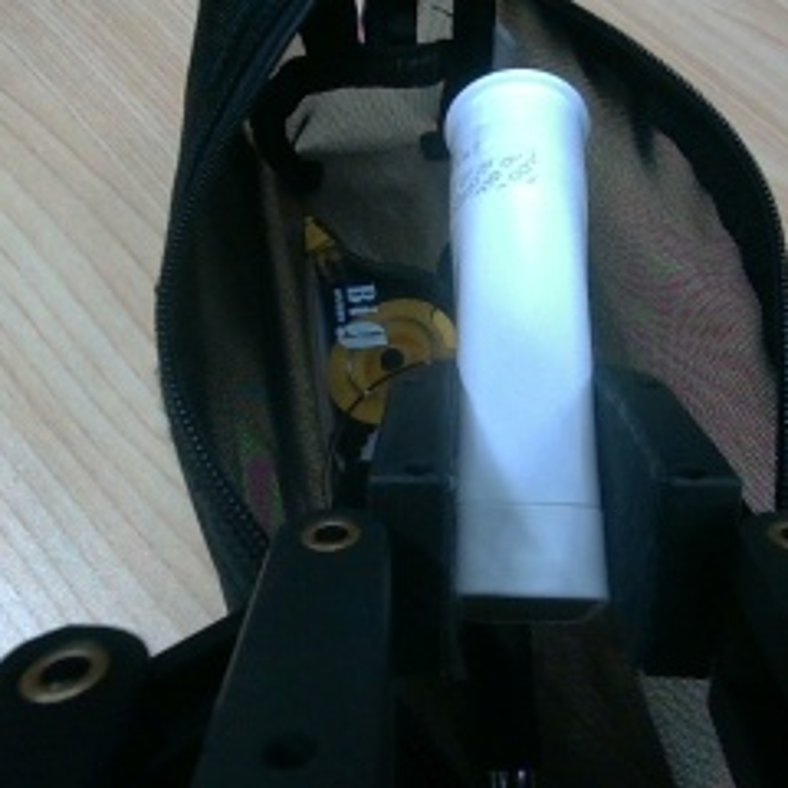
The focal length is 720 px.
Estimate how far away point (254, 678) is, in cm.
5.4
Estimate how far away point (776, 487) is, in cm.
7.7
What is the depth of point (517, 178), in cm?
12.1
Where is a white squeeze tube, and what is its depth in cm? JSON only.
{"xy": [533, 566], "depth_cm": 9.0}
